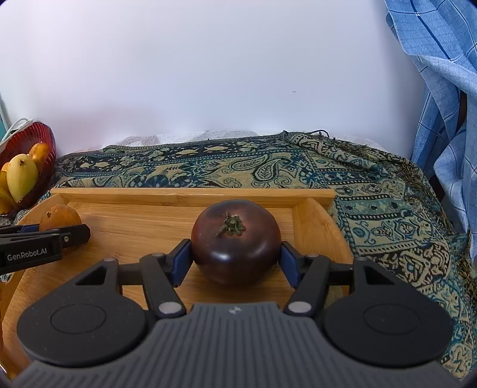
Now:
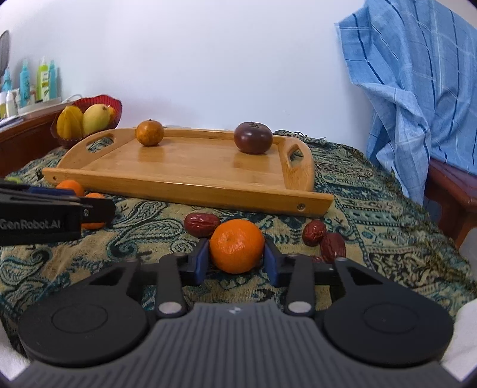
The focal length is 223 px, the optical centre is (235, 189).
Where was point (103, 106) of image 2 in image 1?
[20, 160]
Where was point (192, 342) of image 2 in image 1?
on the gripper
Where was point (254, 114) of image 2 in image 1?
[248, 102]
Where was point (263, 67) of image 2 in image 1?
[251, 27]
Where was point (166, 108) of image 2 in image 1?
[119, 113]
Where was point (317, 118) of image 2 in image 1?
[345, 100]
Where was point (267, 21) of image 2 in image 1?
out of view
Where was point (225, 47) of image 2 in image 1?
[183, 5]
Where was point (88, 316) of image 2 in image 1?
on the gripper
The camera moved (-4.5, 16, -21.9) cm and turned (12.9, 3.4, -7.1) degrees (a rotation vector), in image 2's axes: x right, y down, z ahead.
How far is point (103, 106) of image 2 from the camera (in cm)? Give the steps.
In image 1: (20, 160)
Lens distortion: too large to triangulate
Depth ≈ 44.1 cm
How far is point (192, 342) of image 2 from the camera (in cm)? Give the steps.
In image 1: it moves with the camera, so can't triangulate
Depth ≈ 4.3 cm
